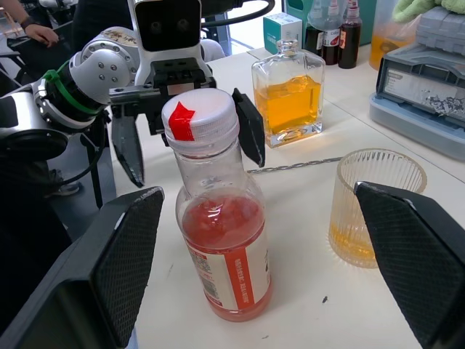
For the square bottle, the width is 10 centimeters.
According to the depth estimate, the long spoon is 39 centimeters from the camera.
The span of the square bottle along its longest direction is 14 centimeters.
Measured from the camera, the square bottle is 39 centimeters away.
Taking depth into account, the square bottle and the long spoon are 9 centimeters apart.
